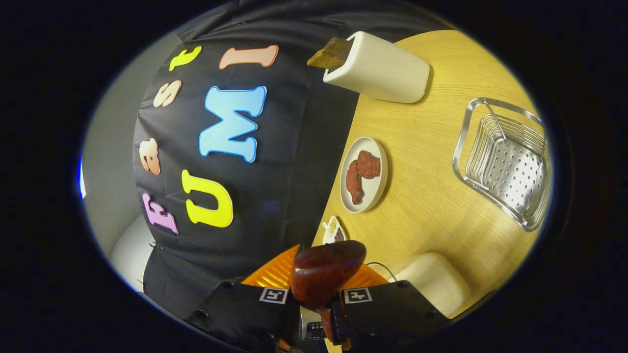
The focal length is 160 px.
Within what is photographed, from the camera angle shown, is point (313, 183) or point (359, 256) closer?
point (359, 256)

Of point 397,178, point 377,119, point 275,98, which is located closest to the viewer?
point 397,178

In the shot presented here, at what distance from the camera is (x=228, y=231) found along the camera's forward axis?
698mm

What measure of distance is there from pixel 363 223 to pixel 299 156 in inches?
16.51

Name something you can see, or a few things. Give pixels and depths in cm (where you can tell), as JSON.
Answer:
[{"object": "metal wire basket", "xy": [505, 161]}, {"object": "clear rice container", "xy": [431, 281]}, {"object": "dark reddish wooden spoon", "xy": [328, 272], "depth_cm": 5.9}, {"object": "wooden utensil", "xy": [331, 54]}, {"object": "small divided dish", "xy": [334, 230], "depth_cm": 50.9}, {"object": "white chopstick holder", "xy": [380, 68], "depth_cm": 16.7}]

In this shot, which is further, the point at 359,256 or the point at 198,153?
the point at 198,153

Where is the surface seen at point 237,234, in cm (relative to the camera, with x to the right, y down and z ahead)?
(-42.4, 32.9, 71.3)

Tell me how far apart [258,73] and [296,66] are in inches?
6.73

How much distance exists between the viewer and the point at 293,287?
0.213 ft

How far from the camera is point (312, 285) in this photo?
0.059 meters

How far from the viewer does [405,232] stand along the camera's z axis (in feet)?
0.752

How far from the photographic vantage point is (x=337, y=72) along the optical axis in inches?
8.39

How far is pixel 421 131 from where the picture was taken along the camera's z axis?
228mm

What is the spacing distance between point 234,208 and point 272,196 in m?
0.205

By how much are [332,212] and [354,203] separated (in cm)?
21.6

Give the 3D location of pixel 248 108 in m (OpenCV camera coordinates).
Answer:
(-0.291, -0.345, 0.556)

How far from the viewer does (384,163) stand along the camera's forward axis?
300mm

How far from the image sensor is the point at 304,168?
2.222 ft
